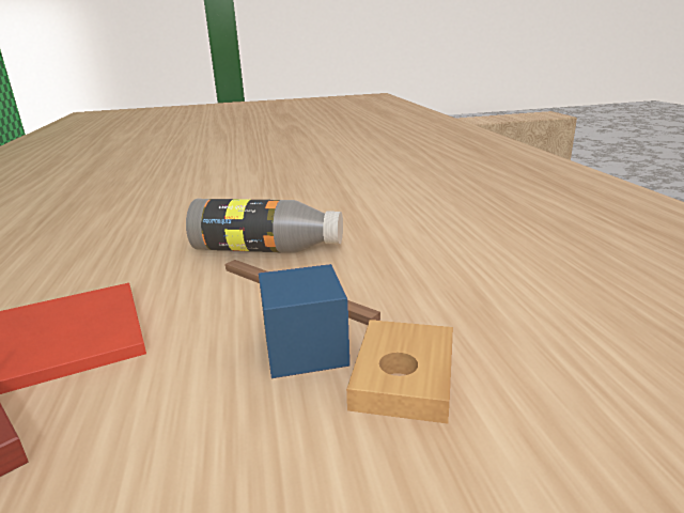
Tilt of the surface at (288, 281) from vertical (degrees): 90
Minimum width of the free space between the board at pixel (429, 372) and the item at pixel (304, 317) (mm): 7
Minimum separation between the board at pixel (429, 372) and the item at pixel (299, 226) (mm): 134
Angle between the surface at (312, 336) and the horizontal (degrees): 90
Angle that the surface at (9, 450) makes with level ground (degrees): 89
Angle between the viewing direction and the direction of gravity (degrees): 66
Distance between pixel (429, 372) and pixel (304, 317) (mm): 77
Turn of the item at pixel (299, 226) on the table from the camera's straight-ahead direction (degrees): 79
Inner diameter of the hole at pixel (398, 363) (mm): 22
